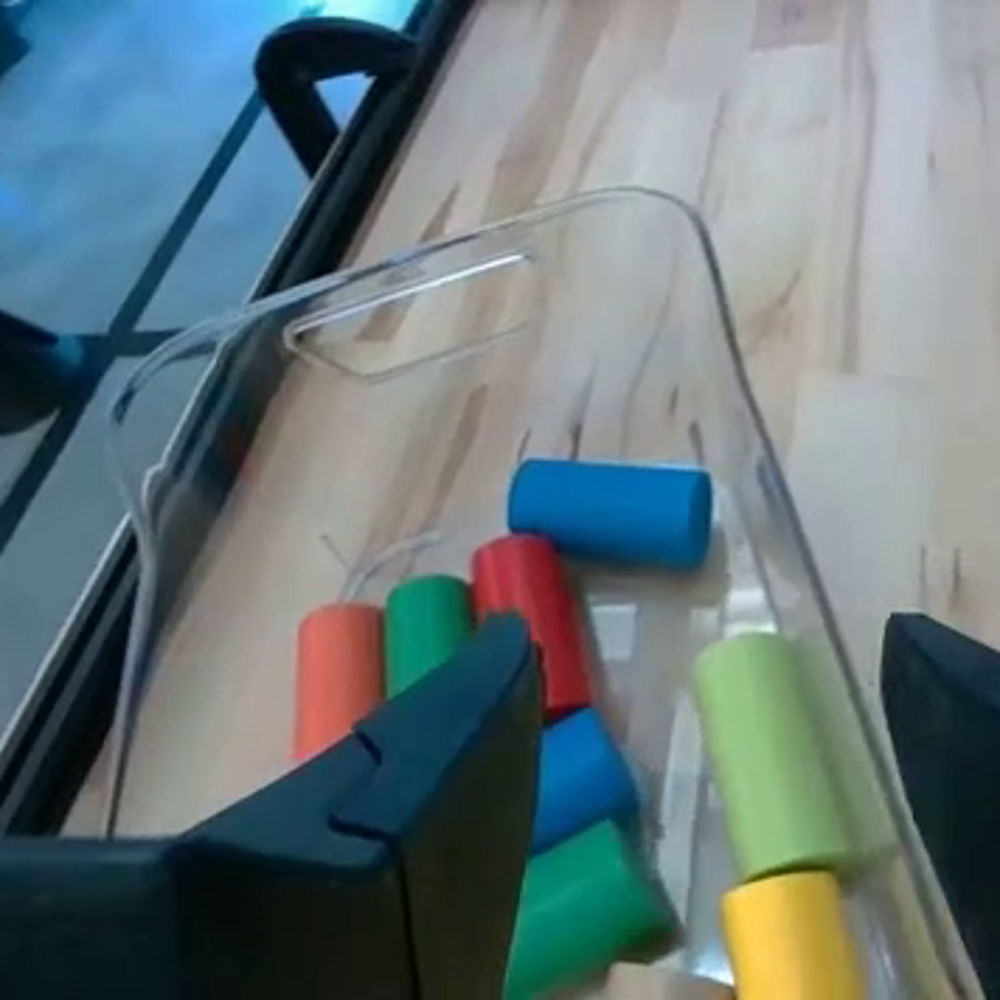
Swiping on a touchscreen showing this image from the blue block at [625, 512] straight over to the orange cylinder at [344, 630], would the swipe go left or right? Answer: Left.
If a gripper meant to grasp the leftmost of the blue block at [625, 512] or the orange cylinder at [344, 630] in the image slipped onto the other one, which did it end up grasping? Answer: The blue block.
